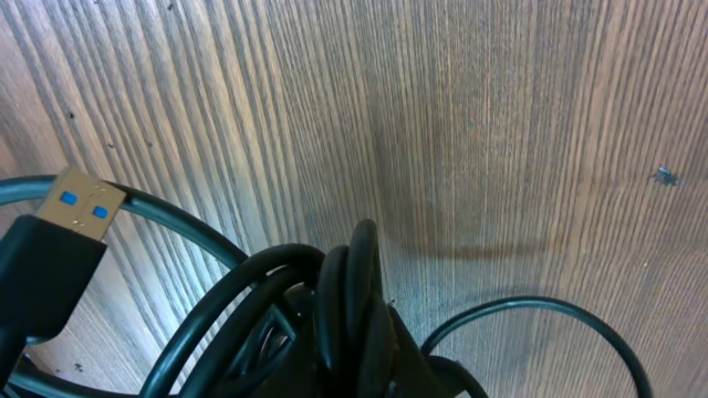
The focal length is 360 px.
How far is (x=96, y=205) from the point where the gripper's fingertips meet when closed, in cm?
8.6

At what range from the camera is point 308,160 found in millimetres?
165

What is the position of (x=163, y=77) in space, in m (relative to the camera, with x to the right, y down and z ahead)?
(-0.081, -0.052, 0.150)

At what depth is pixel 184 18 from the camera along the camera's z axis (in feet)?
0.452

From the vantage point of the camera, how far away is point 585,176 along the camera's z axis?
0.522 ft

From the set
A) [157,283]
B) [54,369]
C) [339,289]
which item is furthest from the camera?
[54,369]

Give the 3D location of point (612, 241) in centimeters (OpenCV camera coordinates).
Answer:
(12.7, 2.0, 17.5)

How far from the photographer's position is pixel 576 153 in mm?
154

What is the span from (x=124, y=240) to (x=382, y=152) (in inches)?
5.92

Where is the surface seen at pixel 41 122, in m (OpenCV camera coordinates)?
(-0.145, -0.036, 0.164)

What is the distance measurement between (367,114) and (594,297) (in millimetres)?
160

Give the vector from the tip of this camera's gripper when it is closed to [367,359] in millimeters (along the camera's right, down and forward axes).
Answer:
(4, -1, -23)

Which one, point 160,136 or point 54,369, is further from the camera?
point 54,369

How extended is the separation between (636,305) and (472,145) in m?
0.138

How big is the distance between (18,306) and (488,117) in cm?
16.6

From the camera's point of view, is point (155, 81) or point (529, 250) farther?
point (529, 250)

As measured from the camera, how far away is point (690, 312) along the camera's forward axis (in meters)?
0.194

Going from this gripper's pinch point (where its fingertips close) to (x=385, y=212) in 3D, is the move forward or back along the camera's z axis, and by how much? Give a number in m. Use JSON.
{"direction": "forward", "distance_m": 0.080}

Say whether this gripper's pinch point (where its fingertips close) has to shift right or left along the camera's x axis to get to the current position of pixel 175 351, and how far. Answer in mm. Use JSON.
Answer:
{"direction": "left", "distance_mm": 50}

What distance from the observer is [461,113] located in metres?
0.149

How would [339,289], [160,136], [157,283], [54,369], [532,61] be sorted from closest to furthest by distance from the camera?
[339,289]
[532,61]
[160,136]
[157,283]
[54,369]

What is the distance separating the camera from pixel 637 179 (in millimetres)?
158

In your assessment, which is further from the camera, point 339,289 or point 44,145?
point 44,145

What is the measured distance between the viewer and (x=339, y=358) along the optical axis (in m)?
0.076

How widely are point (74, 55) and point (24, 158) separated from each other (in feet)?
0.217

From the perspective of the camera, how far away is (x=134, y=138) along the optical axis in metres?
0.165
